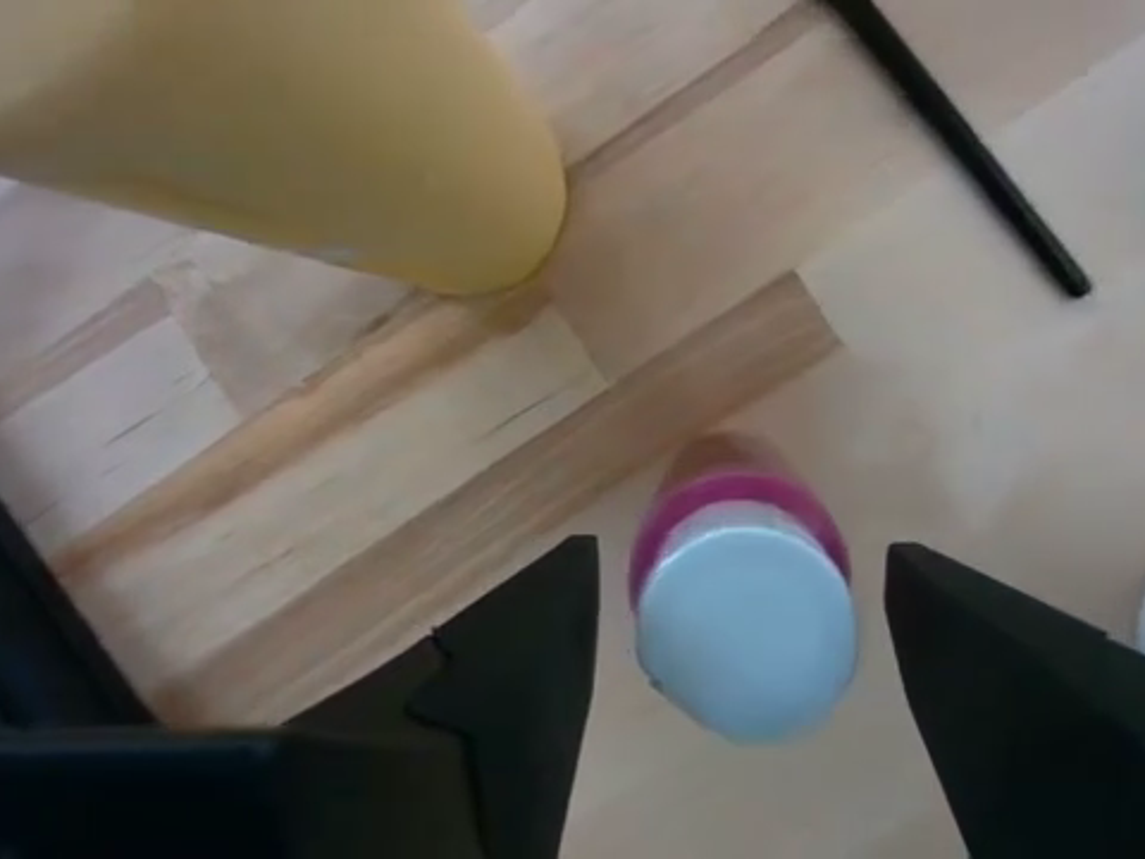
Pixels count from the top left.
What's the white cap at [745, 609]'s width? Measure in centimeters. 2.7
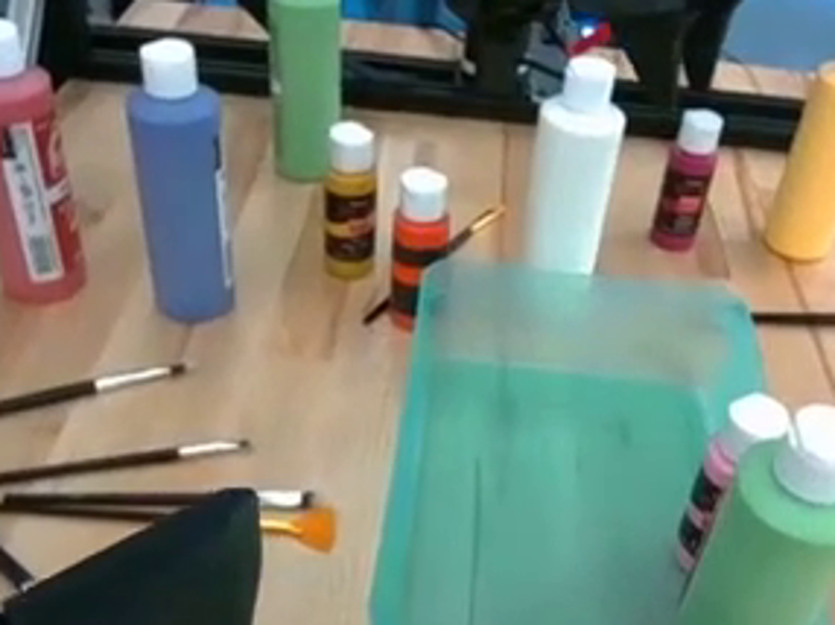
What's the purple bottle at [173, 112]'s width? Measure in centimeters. 4.5
